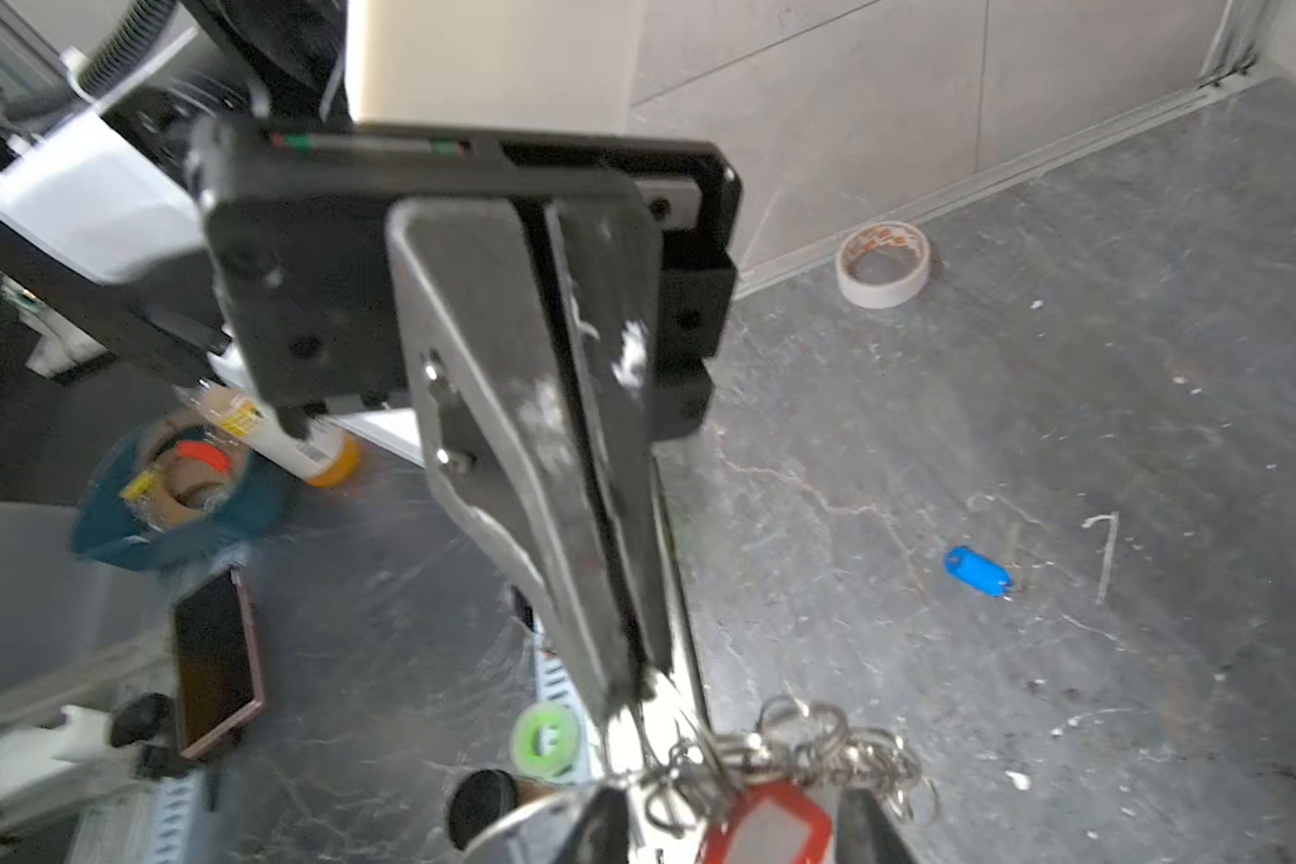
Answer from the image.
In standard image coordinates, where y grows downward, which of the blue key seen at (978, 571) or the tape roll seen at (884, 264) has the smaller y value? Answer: The tape roll.
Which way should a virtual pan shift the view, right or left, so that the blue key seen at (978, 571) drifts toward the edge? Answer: Left.
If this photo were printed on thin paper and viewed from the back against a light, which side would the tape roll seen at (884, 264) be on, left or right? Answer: Left.
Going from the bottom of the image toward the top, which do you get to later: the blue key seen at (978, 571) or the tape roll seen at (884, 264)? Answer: The tape roll.
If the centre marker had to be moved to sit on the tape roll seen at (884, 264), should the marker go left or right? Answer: Right.
